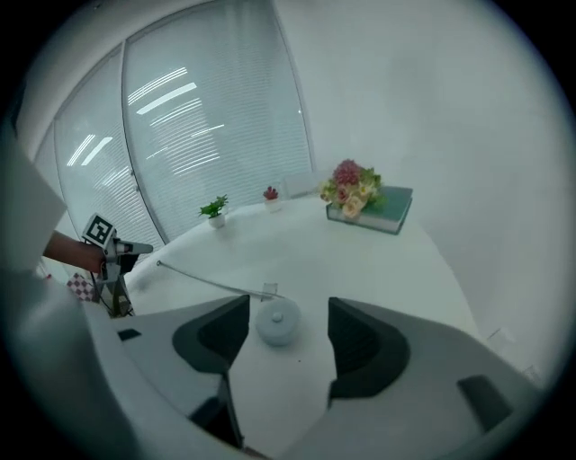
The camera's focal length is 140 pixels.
[request] The surface at (326, 284) is how far from the camera?
[reply] ~0.184 m.
[request] The surface at (215, 173) is how far from the camera?
[reply] ~0.691 m.
[request] The surface at (184, 172) is how far from the camera?
[reply] ~0.631 m.
